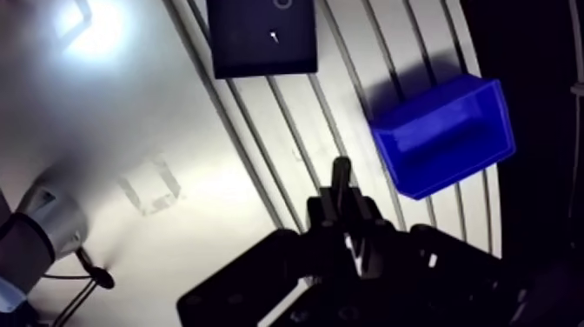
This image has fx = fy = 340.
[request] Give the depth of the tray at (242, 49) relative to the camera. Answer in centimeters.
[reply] The tray at (242, 49) sits about 39.7 centimeters away.
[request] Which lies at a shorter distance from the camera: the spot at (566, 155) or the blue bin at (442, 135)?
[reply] The nearer one is the blue bin at (442, 135).
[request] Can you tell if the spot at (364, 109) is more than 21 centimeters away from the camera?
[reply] Yes.
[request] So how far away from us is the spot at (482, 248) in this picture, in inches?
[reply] Estimated at 19.6 inches.
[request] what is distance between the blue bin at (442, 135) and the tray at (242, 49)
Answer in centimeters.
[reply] 29.2 centimeters or so.
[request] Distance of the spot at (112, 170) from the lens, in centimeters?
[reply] Depth: 47.7 centimeters.
